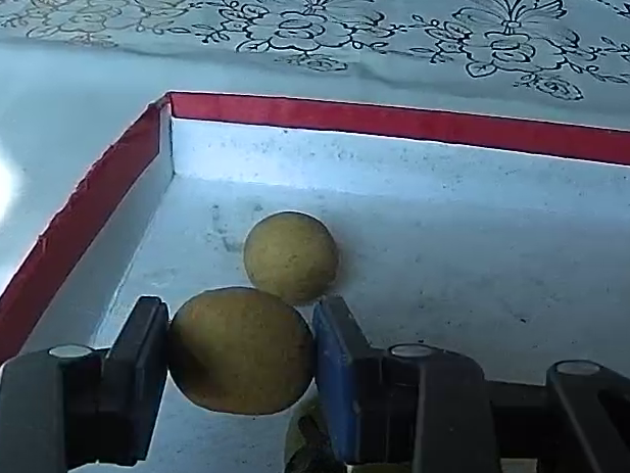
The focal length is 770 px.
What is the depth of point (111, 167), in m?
0.242
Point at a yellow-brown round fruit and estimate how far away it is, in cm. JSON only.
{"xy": [239, 348], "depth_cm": 14.1}
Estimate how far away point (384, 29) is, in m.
0.431
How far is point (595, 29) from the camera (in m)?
0.441
